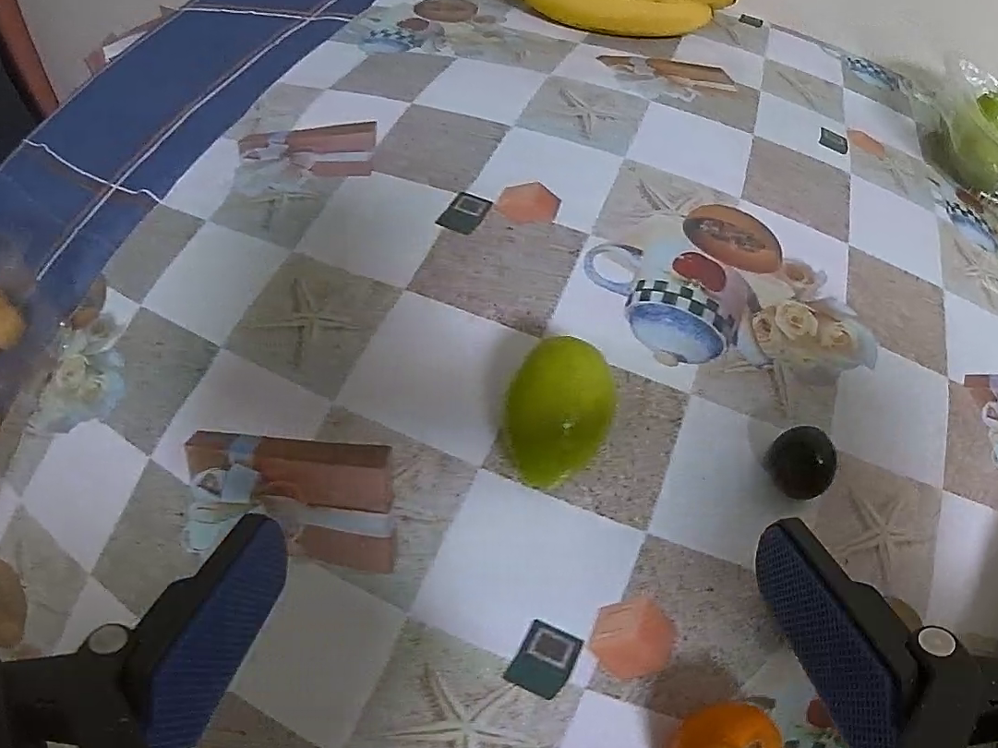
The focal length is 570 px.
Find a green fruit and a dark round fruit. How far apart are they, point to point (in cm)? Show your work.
Green fruit: at (560, 395), depth ≈ 19.1 cm
Dark round fruit: at (801, 458), depth ≈ 19.1 cm
Gap in the image plane ≈ 9.5 cm
Depth gap = 19.1 − 19.1 = 0.0 cm
Total distance = √(gap in the image plane² + depth gap²) = √(9.5² + 0.0²) = 9.5 cm
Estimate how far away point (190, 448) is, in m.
0.213
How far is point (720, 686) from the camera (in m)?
0.168
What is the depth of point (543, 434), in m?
0.189
